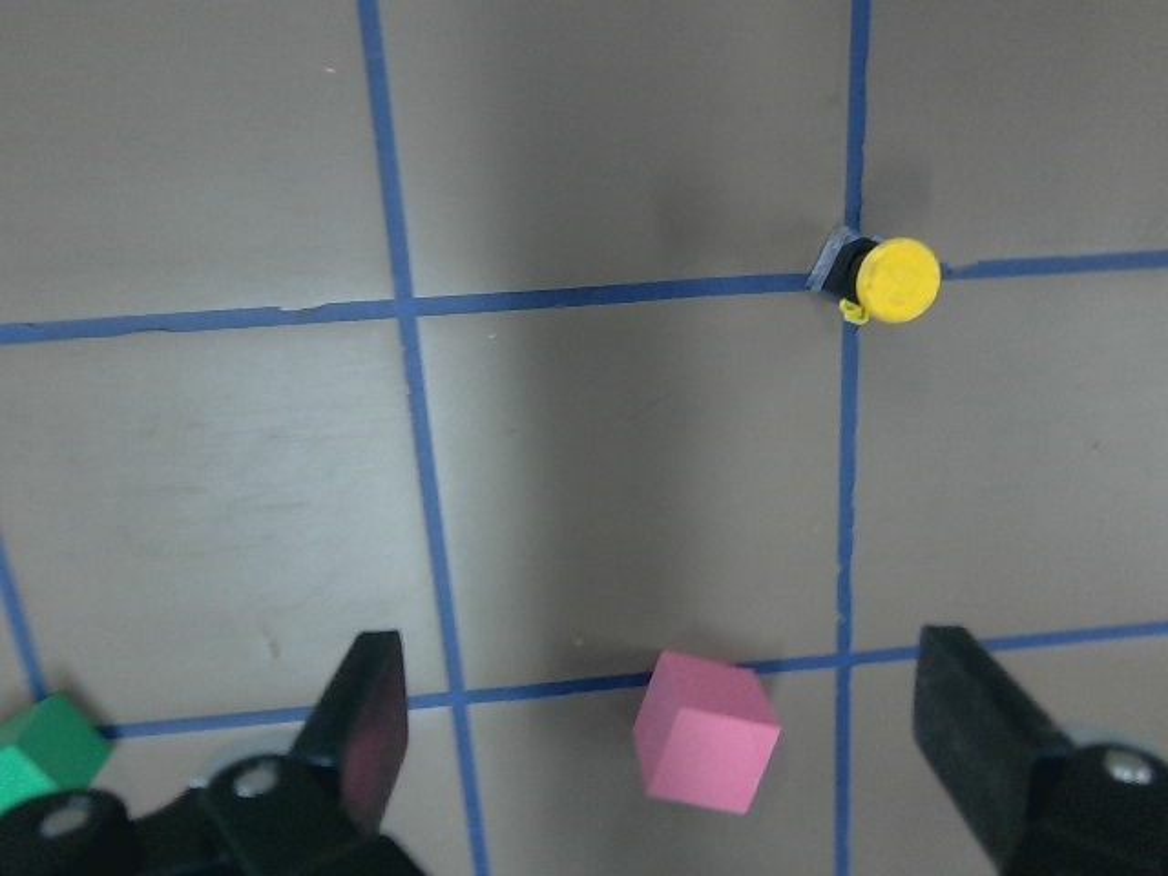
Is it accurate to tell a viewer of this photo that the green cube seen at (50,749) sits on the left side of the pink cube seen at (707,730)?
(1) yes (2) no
(1) yes
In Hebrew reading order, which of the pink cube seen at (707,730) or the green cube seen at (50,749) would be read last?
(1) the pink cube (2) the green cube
(2) the green cube
